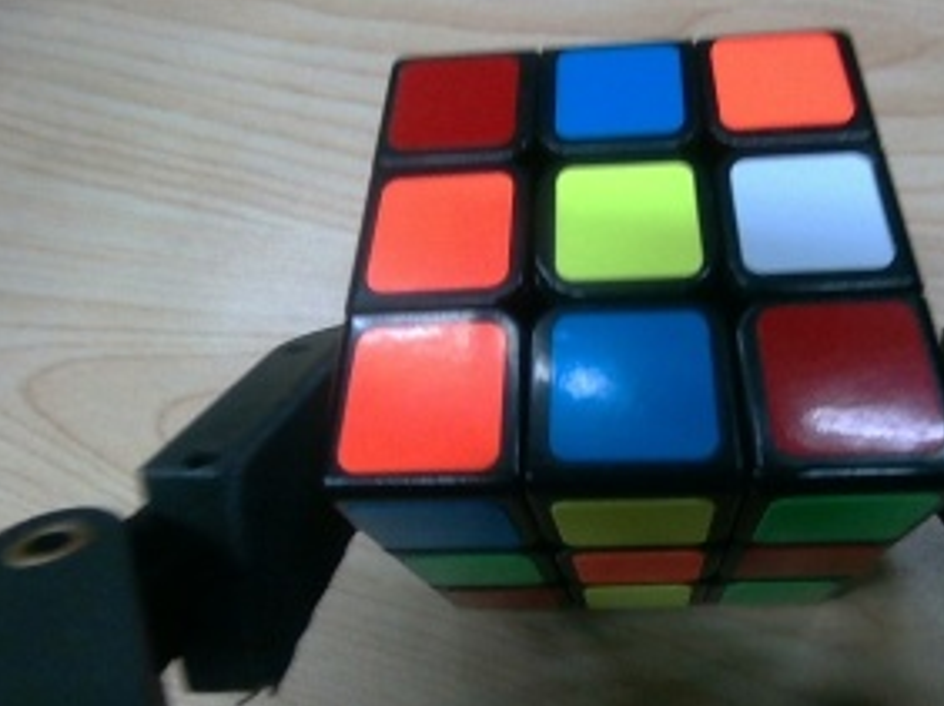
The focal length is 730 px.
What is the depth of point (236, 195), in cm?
15.7
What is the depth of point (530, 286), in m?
0.06
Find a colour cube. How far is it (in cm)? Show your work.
Pixel: (647, 433)
Edge pixels: (346, 347), (921, 308)
Span in pixels = sqrt((921 - 346)^2 + (347 - 308)^2) = 576 px
True span ≈ 4.8 cm
Distance = focal length * true span / span in pixels = 730 * 4.8 / 576 = 6.1 cm
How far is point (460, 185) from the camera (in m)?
0.07
